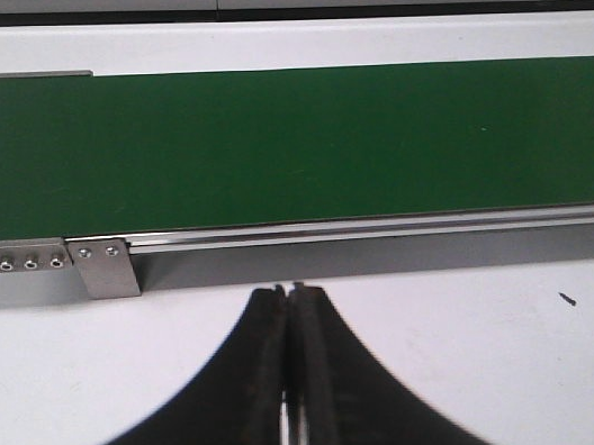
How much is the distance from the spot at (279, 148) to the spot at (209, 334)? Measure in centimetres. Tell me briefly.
Close to 13.4 cm.
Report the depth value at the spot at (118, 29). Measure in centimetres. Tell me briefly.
Approximately 56.0 cm.
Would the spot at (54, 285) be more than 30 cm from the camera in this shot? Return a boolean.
true
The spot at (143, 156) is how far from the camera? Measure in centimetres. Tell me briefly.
Looks like 37.0 cm.
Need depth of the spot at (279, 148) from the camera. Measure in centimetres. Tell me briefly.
Maybe 38.1 cm.
